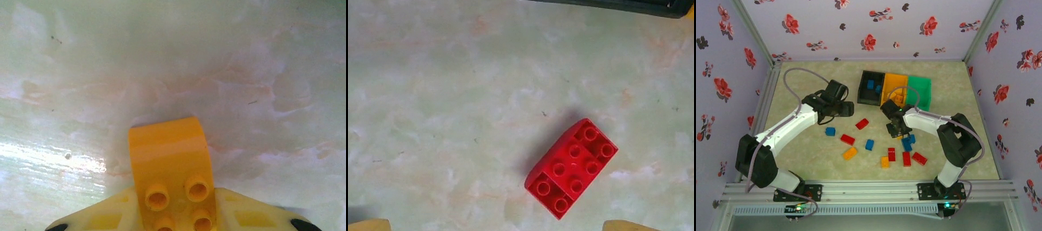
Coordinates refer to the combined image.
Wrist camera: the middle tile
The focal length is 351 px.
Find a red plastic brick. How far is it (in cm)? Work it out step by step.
Pixel: (572, 168)
Endpoints: (540, 201), (601, 131)
Span in the image = √((601 − 540)² + (201 − 131)²) = 93 px
Physical span ≈ 6.3 cm
Depth = focal length × physical span ÷ span in the image = 351 × 6.3 ÷ 93 = 23.8 cm
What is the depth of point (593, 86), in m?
0.26
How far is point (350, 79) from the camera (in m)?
0.23
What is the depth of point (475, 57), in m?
0.25
